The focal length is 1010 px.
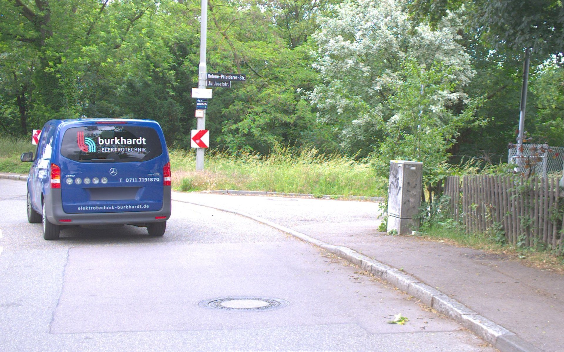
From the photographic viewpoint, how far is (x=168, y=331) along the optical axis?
8.08 meters

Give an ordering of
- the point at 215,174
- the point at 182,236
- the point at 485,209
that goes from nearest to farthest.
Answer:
the point at 485,209 → the point at 182,236 → the point at 215,174

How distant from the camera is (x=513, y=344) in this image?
6.93m

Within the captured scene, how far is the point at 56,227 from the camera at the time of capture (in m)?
15.0

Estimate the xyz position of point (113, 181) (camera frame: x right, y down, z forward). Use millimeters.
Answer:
(-2378, 133, 14328)

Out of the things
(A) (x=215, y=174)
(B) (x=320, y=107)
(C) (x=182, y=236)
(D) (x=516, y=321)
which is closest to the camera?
(D) (x=516, y=321)

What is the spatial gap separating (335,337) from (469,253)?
476 centimetres

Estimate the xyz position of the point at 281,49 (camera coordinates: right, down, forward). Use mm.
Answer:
(48, -4768, 39085)

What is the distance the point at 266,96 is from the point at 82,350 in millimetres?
29741

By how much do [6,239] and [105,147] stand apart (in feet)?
7.85

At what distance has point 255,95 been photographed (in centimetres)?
3961

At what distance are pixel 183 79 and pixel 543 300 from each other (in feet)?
101

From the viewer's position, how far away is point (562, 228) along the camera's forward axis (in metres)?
11.9

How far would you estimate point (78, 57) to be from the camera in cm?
3584

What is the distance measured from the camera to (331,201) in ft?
76.4

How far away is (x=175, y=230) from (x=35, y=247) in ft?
6.55

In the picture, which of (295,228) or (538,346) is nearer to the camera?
(538,346)

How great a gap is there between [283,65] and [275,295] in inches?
1318

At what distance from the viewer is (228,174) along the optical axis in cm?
2690

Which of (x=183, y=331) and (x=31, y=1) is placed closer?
(x=183, y=331)

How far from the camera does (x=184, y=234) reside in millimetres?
15355

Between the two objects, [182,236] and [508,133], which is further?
[508,133]

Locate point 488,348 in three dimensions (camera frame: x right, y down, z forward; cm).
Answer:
(150, 126, 724)
